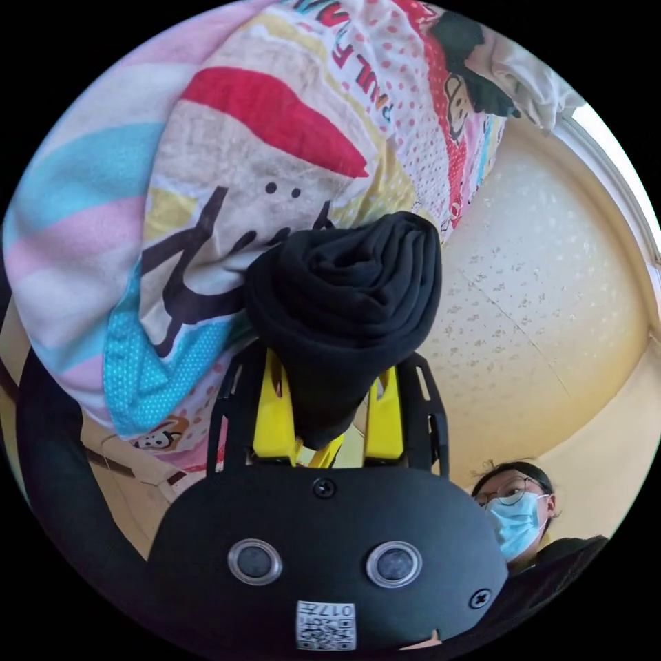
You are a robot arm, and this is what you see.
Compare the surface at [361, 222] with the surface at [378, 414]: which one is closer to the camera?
the surface at [378, 414]
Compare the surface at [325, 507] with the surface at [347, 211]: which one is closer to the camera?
the surface at [325, 507]
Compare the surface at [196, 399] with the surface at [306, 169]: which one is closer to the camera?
the surface at [306, 169]
